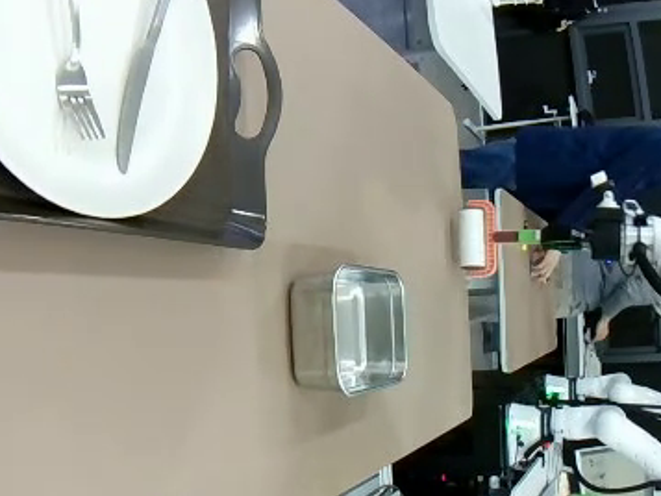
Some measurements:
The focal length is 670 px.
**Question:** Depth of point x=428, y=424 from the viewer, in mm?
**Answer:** Estimated at 978 mm.

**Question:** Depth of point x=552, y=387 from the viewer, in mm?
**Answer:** Estimated at 2681 mm.

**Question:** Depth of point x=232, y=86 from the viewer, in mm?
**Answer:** Estimated at 583 mm.

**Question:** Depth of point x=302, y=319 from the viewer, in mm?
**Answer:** Estimated at 634 mm.

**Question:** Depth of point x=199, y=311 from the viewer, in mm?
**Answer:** Estimated at 525 mm.

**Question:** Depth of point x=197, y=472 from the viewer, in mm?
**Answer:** Estimated at 496 mm.

